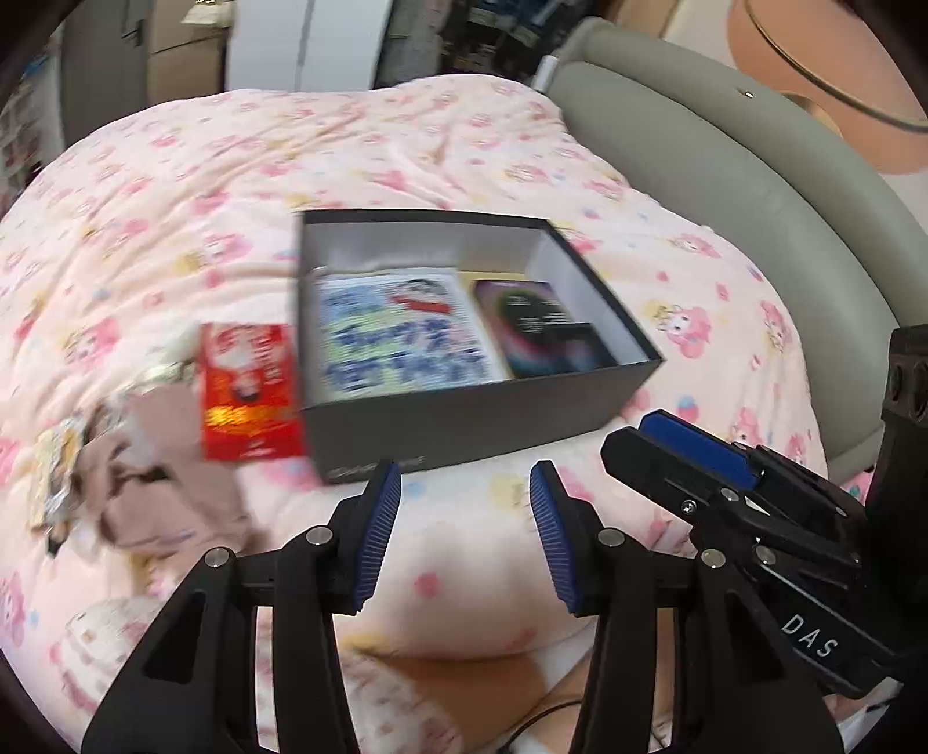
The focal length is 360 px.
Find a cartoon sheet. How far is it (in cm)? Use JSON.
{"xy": [401, 331], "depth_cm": 32.3}
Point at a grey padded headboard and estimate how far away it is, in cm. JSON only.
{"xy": [725, 192], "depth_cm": 54.9}
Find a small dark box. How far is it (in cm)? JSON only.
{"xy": [580, 348], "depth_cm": 35.4}
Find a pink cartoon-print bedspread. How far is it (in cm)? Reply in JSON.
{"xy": [406, 145], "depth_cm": 63.0}
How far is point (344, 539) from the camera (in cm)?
7.7
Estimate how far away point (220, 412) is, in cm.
23.8
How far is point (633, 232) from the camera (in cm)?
50.8
